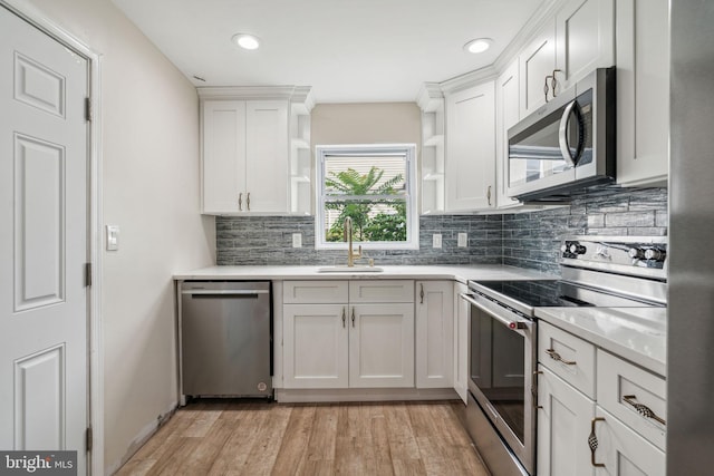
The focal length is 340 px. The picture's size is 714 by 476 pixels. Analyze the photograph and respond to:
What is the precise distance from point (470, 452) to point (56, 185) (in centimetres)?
236

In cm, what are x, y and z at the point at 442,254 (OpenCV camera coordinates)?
(75, 15, 302)

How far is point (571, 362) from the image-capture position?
1.12 meters

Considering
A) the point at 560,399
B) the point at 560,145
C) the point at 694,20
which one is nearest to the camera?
the point at 694,20

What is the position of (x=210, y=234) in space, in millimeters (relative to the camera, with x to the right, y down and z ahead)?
(-1254, -29, 2918)

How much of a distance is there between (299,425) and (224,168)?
196 centimetres

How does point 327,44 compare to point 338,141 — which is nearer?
point 327,44

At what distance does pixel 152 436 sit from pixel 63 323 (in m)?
1.03

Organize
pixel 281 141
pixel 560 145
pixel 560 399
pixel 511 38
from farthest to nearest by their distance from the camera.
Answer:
pixel 281 141
pixel 511 38
pixel 560 145
pixel 560 399

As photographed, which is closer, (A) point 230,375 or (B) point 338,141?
(A) point 230,375

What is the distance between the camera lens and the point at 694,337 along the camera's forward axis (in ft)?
1.85

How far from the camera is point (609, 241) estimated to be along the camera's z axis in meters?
1.66

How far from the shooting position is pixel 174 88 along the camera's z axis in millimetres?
2354

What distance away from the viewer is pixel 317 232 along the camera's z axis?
3.06 meters

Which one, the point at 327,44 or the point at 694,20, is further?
the point at 327,44

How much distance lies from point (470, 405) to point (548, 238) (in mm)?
1197

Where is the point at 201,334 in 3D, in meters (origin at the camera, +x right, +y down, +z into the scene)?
(-1.07, 0.67, 2.35)

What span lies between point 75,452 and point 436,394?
2064mm

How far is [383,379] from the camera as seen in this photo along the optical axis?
241cm

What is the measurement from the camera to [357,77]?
8.33 feet

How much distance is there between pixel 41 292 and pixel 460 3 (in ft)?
7.54

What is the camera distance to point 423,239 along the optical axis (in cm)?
303

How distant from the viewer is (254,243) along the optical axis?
119 inches
